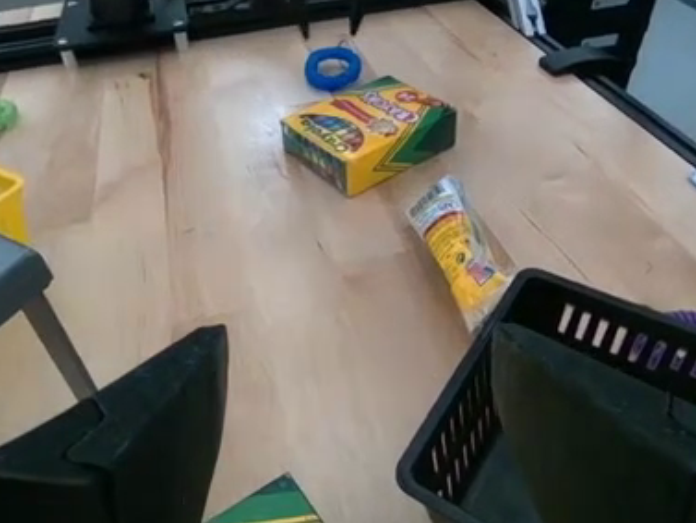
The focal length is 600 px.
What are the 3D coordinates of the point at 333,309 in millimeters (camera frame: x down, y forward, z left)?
(25, 310, 8)

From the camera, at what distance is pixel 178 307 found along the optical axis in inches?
12.30

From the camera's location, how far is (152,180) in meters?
0.40

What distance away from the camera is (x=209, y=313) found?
309 mm

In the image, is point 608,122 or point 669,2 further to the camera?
point 669,2

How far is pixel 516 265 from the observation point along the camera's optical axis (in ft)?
1.08

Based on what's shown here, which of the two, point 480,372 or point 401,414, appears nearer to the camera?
point 480,372

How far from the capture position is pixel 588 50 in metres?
0.51

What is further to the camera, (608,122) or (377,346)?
(608,122)

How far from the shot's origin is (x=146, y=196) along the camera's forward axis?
0.39 metres

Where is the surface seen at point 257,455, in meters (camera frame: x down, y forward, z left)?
(0.081, 0.249, 0.038)

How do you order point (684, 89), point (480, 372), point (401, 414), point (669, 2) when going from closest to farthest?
point (480, 372) < point (401, 414) < point (684, 89) < point (669, 2)

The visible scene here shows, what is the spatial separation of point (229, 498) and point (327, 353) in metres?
0.08

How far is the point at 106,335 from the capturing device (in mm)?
299

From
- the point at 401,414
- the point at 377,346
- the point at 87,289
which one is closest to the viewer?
the point at 401,414

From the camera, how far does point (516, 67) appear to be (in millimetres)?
508

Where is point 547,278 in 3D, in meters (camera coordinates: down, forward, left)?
(0.007, 0.244, -0.079)

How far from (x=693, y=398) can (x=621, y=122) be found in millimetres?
260

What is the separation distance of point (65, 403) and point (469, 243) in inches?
8.22

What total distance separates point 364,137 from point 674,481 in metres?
0.33

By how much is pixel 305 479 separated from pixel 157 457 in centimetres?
18.1

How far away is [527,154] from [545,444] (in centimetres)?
34.8

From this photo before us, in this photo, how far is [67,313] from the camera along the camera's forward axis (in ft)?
1.02
